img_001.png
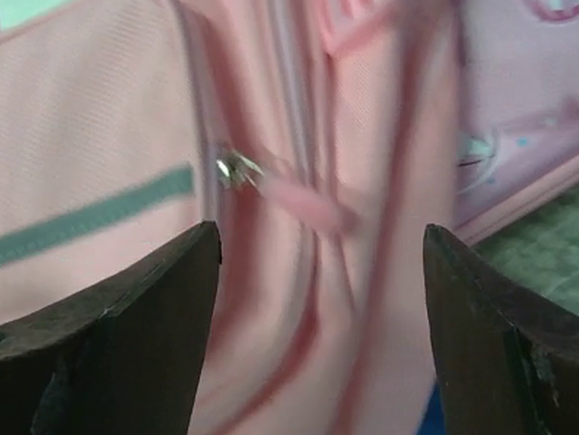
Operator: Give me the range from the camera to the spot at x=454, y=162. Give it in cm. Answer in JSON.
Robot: {"value_cm": 20.9}
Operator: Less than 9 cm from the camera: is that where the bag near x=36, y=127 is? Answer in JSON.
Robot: {"value": false}
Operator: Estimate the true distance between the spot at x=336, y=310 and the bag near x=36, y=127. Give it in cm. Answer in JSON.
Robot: {"value_cm": 13.0}
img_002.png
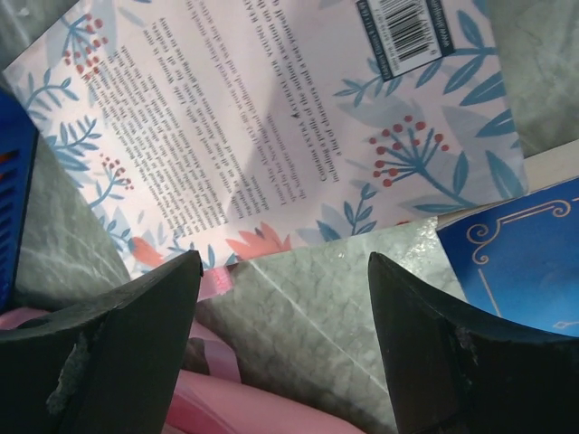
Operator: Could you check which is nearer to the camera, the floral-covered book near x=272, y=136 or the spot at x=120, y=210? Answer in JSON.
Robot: {"value": "floral-covered book near x=272, y=136"}
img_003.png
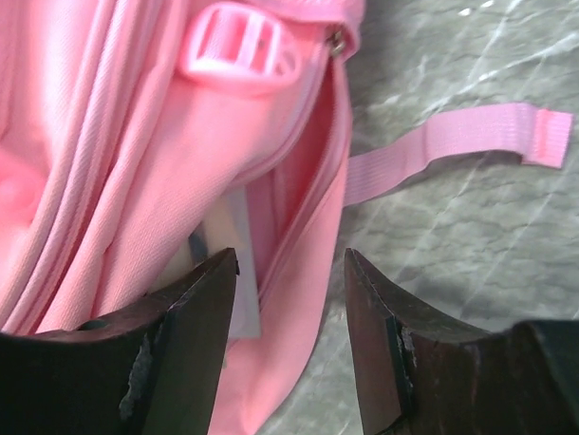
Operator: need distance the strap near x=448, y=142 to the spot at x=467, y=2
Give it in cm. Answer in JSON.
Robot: {"value_cm": 7.4}
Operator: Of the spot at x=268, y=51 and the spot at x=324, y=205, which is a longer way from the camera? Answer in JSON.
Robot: {"value": "spot at x=324, y=205"}
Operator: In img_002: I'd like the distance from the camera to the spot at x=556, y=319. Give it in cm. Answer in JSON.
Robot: {"value_cm": 13.4}
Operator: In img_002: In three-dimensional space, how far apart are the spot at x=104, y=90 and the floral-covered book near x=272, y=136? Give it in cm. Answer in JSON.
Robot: {"value_cm": 8.4}
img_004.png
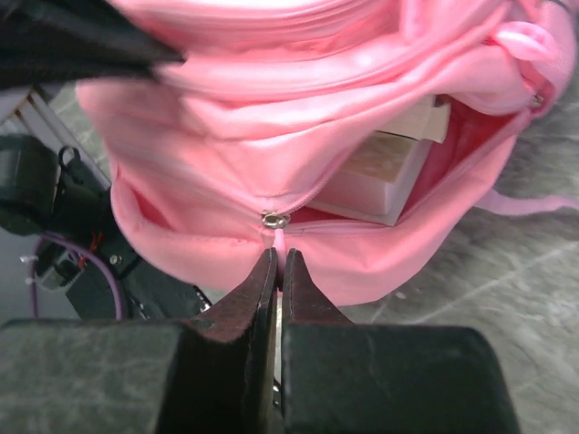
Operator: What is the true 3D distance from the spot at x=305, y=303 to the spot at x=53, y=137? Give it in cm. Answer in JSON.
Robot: {"value_cm": 59.4}
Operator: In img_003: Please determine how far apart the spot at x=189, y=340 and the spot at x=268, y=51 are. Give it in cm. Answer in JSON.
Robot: {"value_cm": 8.9}
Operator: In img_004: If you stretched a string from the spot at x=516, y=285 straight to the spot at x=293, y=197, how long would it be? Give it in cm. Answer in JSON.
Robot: {"value_cm": 22.9}
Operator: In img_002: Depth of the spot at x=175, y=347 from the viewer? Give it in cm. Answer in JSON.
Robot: {"value_cm": 11.6}
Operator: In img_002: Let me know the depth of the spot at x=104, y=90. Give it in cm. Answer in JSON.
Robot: {"value_cm": 16.0}
